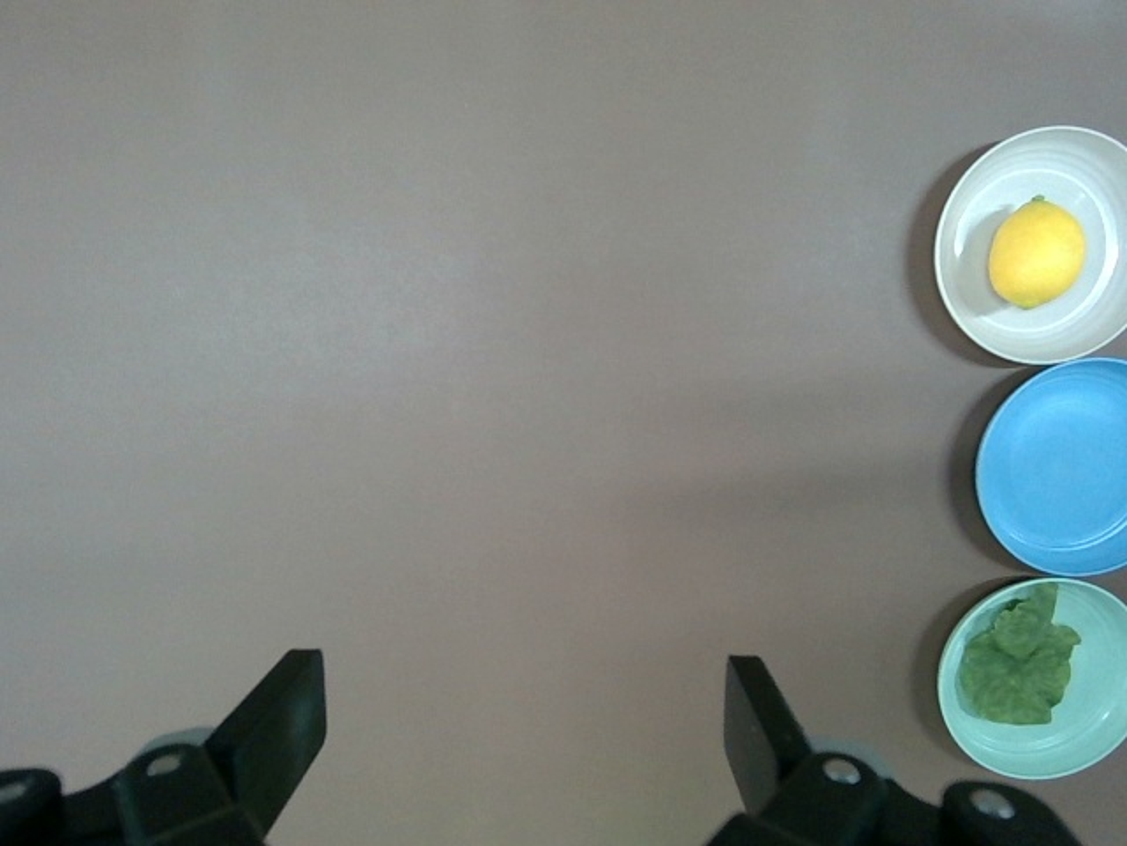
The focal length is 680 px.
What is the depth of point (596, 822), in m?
0.67
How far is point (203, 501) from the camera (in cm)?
62.0
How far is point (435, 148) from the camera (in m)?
0.58
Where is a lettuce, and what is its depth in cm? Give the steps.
Position in the image: (1018, 663)
Edge pixels: (1004, 723), (1033, 592)
Size in pixels = sqrt((1033 - 1004)^2 + (723 - 592)^2) = 134 px
Actual size: about 13.1 cm
Distance from the camera = focal length * actual size / size in pixels = 680 * 13.1 / 134 = 66.5 cm
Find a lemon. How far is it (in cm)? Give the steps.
Position in the image: (1034, 252)
Edge pixels: (1002, 222), (1068, 289)
Size in pixels = sqrt((1068 - 1002)^2 + (289 - 222)^2) = 94 px
Actual size: about 7.4 cm
Distance from the camera = focal length * actual size / size in pixels = 680 * 7.4 / 94 = 53.5 cm
